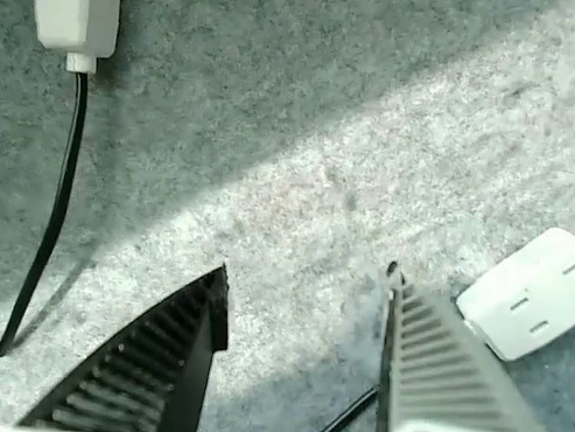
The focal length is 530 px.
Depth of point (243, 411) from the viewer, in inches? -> Approx. 8.8 inches
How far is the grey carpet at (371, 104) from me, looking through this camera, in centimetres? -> Approx. 20.6 centimetres
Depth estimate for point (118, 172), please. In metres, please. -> Approx. 0.210 metres
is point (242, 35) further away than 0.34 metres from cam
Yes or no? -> No
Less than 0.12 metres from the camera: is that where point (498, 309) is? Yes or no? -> No
